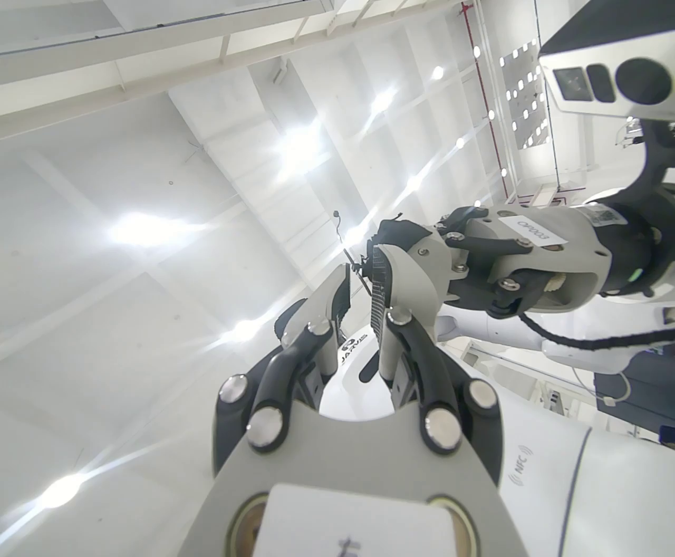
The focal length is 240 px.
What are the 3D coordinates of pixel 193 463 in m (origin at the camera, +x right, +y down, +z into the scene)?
(-2.400, 2.969, 3.441)

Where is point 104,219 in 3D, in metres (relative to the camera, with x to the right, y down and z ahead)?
(-3.614, -0.582, 3.357)

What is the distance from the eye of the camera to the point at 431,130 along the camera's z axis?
5.711 meters

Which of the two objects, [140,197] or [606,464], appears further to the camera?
[140,197]

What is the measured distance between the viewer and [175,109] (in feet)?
12.184

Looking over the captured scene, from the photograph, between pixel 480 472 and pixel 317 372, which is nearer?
pixel 480 472

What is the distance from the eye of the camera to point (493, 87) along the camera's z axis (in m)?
6.101

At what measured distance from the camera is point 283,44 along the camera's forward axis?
4.143 metres

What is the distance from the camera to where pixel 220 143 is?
155.06 inches

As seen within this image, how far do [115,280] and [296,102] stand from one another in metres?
4.196

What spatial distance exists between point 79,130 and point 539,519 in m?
5.348

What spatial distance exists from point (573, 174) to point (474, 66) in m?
3.711

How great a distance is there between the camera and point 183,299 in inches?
150.17

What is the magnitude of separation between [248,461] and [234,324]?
16.044ft

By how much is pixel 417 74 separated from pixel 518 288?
6922 millimetres

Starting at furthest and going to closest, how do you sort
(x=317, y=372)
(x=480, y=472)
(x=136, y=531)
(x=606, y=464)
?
(x=136, y=531) → (x=606, y=464) → (x=317, y=372) → (x=480, y=472)

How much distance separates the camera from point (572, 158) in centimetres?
561.0

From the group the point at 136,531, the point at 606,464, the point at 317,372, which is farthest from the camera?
the point at 136,531

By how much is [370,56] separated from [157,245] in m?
5.405

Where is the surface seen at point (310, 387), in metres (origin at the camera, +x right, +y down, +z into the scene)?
(-0.016, 0.044, 0.081)

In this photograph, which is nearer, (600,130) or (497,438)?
(497,438)

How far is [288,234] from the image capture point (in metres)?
4.638

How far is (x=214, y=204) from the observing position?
13.248 feet
